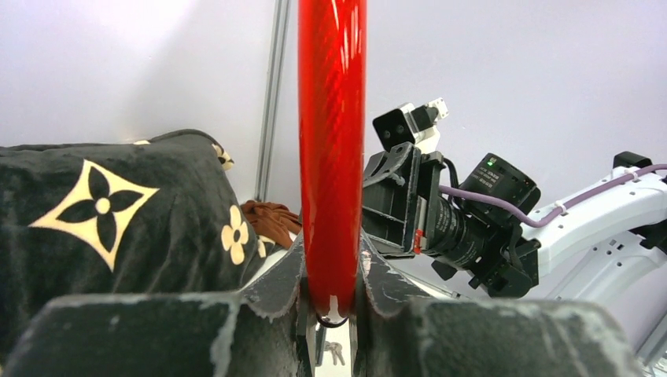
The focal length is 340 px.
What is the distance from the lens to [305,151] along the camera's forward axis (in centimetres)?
6.2

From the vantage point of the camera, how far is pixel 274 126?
1.00 meters

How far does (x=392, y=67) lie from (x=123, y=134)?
593 mm

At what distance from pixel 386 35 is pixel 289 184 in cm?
49.9

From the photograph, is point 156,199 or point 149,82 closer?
point 156,199

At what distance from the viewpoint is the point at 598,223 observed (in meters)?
0.38

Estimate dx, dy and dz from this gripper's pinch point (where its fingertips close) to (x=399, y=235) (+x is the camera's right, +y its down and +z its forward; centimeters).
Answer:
(5.1, 1.8, 12.5)

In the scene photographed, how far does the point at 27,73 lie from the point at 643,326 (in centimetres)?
122.4

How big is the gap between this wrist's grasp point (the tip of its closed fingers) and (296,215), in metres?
0.83

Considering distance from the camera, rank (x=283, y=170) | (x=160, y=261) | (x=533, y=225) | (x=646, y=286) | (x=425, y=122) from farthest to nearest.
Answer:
(x=283, y=170), (x=646, y=286), (x=160, y=261), (x=533, y=225), (x=425, y=122)

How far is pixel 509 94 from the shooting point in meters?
0.71

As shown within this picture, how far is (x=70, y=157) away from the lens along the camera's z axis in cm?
49.2

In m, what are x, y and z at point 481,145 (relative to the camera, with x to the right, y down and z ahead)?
(0.320, -0.098, 0.758)

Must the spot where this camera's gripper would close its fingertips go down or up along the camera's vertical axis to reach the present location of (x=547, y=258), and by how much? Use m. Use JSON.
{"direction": "down", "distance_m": 0.057}

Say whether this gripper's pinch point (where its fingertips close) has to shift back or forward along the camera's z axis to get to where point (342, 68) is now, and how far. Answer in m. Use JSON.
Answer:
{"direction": "back", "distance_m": 0.091}

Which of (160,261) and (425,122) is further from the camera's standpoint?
(160,261)

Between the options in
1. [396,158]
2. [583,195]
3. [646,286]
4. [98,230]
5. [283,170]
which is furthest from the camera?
[283,170]

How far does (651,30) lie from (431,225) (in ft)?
2.11

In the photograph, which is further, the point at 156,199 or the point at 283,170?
the point at 283,170

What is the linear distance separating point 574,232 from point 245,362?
43.3 cm

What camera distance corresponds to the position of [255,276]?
2.357 feet

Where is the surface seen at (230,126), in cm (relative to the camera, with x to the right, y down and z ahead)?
(-28.4, -16.5, 88.8)

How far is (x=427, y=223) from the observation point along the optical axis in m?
0.28

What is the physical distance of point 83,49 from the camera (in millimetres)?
553

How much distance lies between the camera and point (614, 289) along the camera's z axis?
0.44 metres

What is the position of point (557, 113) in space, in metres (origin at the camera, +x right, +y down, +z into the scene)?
(0.440, -0.154, 0.678)

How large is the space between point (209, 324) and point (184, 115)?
81.8 centimetres
